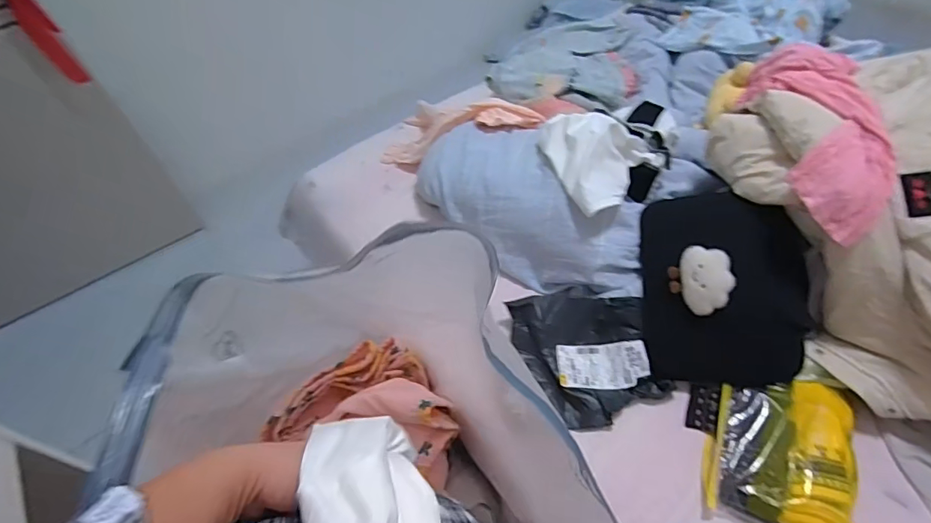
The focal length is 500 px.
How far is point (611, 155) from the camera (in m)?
0.882
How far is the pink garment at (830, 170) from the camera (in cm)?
77.0
